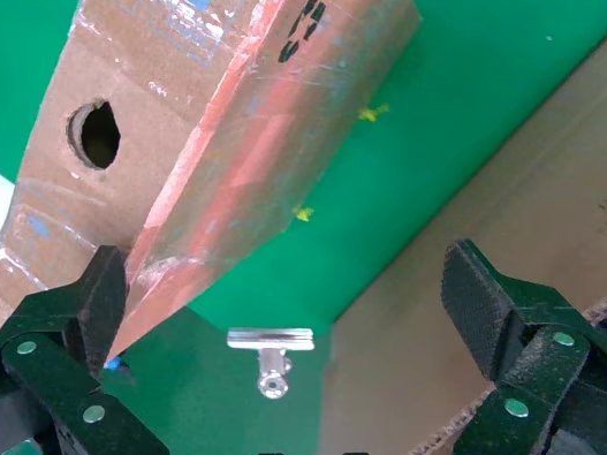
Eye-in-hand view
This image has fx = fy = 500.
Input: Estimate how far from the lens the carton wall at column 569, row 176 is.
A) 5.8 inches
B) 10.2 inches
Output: B
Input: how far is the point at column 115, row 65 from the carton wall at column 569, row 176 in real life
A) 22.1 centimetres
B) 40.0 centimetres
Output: A
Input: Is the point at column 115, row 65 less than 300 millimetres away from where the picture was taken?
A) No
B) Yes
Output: B
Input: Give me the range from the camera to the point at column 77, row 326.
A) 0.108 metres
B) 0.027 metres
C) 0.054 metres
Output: A
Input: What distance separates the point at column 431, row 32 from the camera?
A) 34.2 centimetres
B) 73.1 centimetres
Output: A
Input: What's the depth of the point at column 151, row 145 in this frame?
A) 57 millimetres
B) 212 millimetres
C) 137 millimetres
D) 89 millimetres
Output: C
